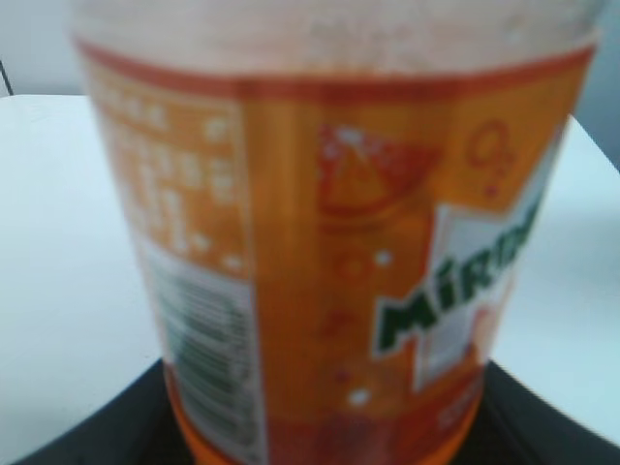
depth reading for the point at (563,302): 25 cm
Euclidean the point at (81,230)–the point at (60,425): 15 cm
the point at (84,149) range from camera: 42 cm
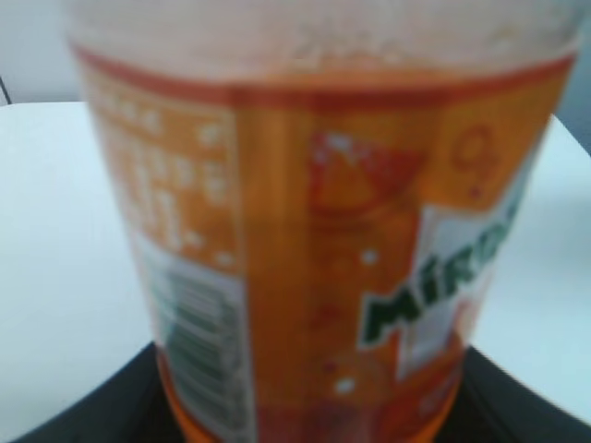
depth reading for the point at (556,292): 24 cm
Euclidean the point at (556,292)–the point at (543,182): 11 cm
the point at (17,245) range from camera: 31 cm
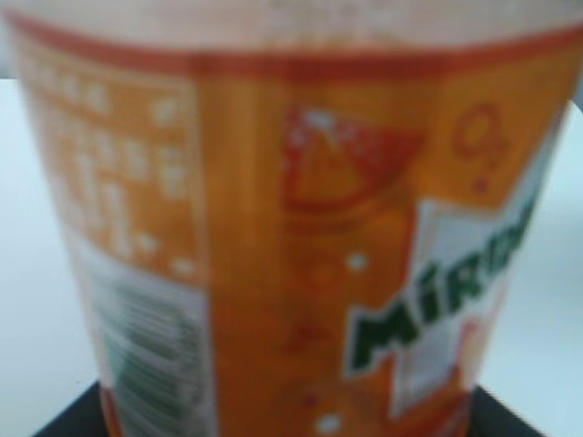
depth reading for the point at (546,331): 25 cm
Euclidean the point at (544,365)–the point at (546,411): 2 cm
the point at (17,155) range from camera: 39 cm
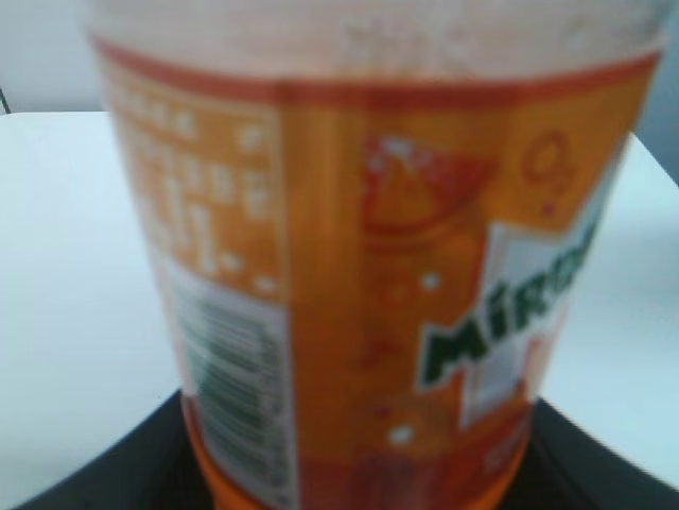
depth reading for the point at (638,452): 20 cm
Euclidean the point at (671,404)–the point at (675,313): 6 cm
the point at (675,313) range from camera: 25 cm
